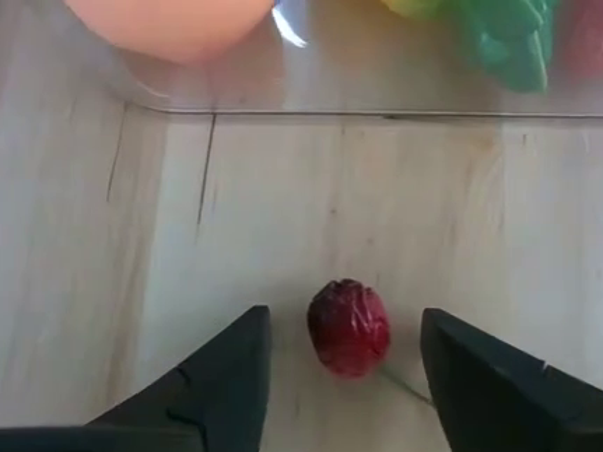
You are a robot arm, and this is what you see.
Set the gripper width for the small dark red berry at (349, 326): how wide is it? Answer: Close to 17 mm.
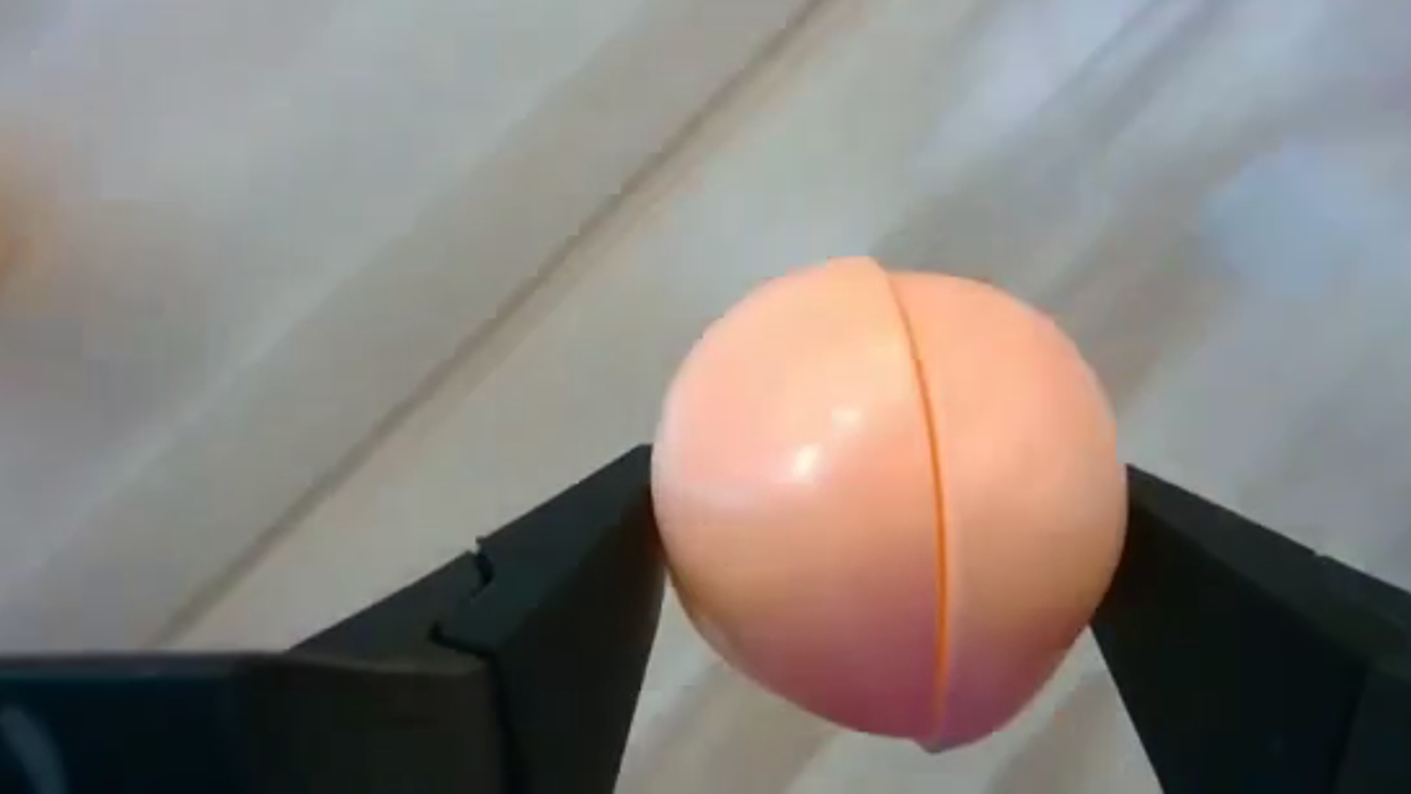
Set the gripper width for the peach-coloured toy ball at (838, 459): how wide is it? Answer: Close to 49 mm.
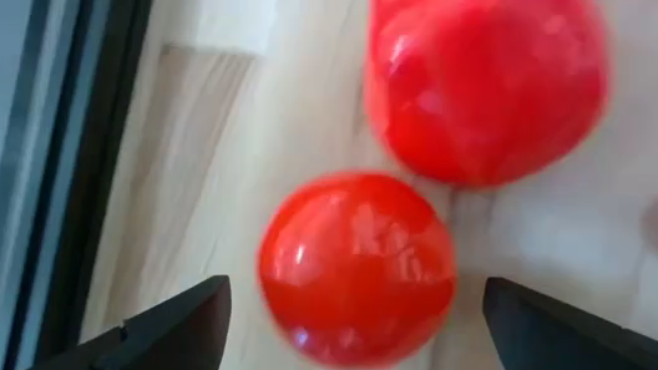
Set the gripper width for the red ball at (357, 268): how wide is it? Answer: Close to 53 mm.
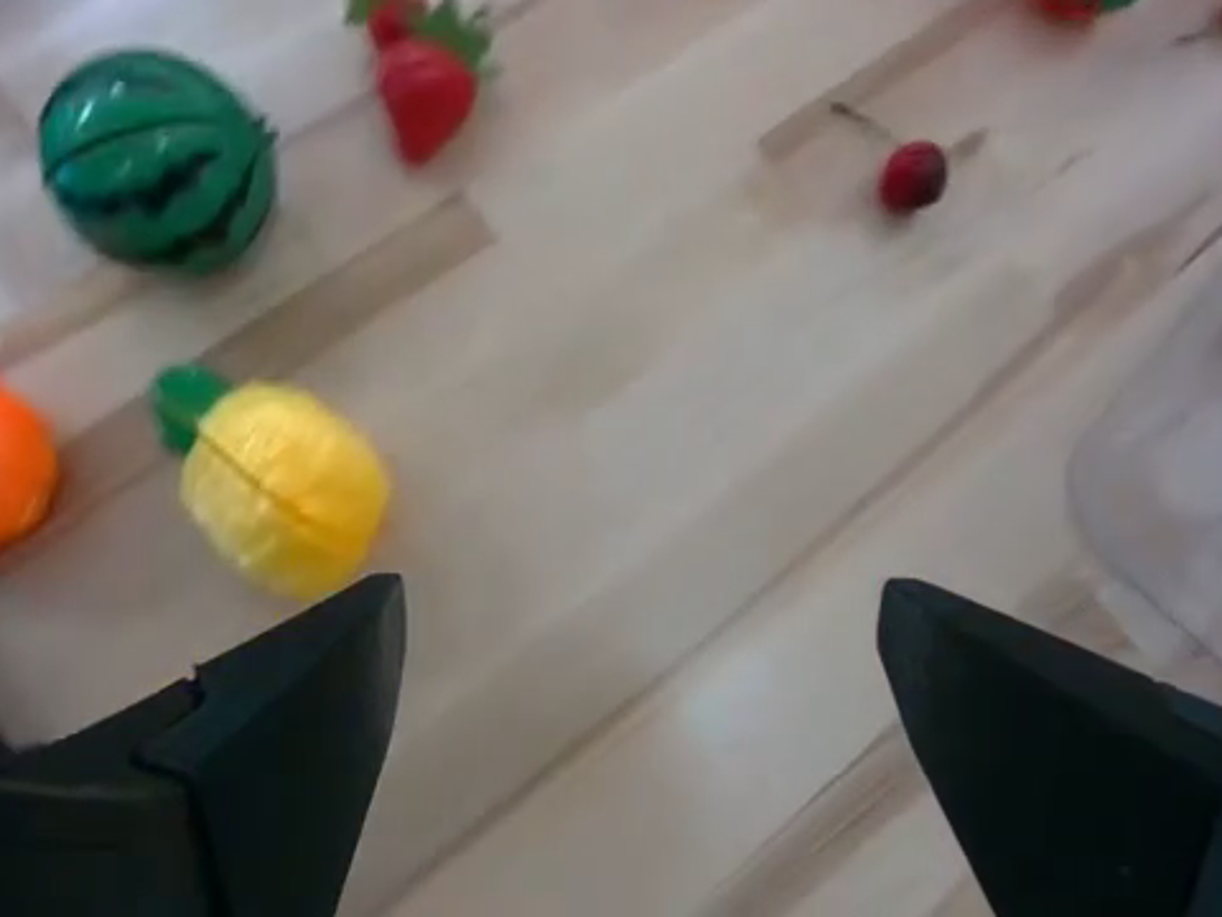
Set the gripper width for the yellow toy lemon at (281, 480): how wide is it? Answer: Close to 47 mm.
